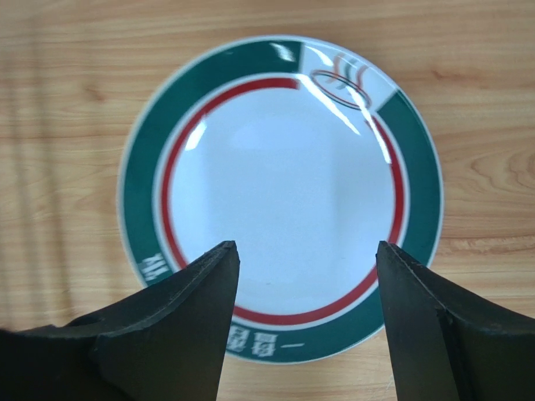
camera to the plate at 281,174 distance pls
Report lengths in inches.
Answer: 9.7 in
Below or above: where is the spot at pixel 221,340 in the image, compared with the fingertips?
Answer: below
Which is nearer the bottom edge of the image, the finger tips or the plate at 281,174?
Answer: the finger tips
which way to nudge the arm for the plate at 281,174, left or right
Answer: left
